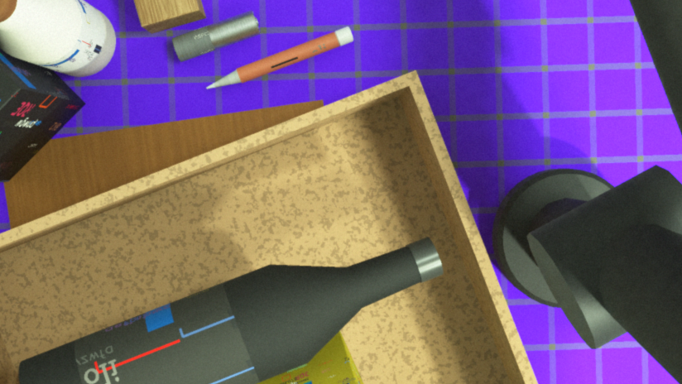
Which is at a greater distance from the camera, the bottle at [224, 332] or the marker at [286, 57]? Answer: The marker
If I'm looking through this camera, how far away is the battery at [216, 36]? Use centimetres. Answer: 82cm
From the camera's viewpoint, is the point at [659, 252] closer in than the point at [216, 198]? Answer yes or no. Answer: Yes
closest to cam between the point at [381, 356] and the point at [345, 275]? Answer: The point at [345, 275]
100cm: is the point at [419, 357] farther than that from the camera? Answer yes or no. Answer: No
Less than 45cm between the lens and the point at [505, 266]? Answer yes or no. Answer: No
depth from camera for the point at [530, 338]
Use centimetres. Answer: 85cm
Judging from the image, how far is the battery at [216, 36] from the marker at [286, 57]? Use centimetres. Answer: 6cm
